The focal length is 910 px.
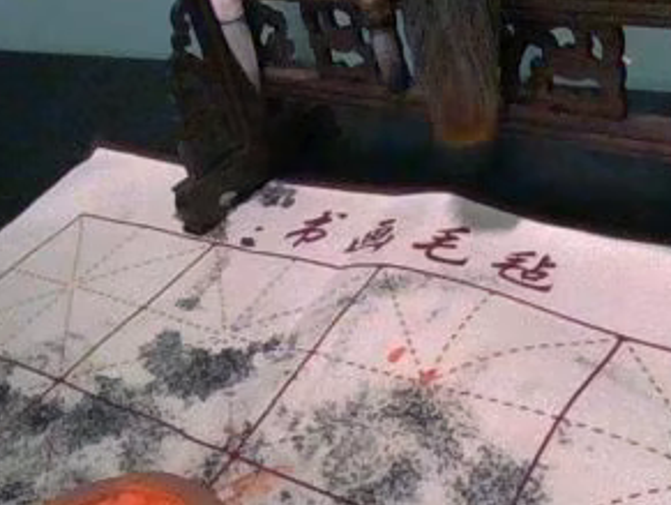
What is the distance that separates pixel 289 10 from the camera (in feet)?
1.577

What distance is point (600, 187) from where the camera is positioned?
0.373 metres

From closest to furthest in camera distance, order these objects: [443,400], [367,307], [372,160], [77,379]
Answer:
[443,400] → [367,307] → [77,379] → [372,160]

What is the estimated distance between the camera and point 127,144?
545 millimetres

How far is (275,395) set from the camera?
0.326 metres

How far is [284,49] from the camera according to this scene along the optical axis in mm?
448

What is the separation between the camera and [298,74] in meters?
0.402

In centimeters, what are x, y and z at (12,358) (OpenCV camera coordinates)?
(-13.9, 4.6, 39.1)

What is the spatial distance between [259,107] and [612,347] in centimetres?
21.3

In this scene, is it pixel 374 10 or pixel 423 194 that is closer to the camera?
pixel 374 10

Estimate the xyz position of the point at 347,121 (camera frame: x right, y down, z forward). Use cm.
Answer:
(0.6, -6.9, 48.8)

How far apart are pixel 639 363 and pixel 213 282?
18.9 cm

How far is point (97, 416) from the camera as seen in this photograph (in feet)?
1.131

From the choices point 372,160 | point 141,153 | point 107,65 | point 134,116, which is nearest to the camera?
point 372,160

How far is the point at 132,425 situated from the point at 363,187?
0.158 meters

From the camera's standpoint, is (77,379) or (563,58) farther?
(77,379)

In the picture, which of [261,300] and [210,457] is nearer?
[210,457]

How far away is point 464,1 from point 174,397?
176 millimetres

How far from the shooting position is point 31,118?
618mm

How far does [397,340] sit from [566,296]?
63mm

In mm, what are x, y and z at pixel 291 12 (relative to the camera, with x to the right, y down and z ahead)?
(-22, -123, 481)

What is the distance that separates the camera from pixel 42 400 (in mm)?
362

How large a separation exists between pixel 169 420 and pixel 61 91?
38.6cm
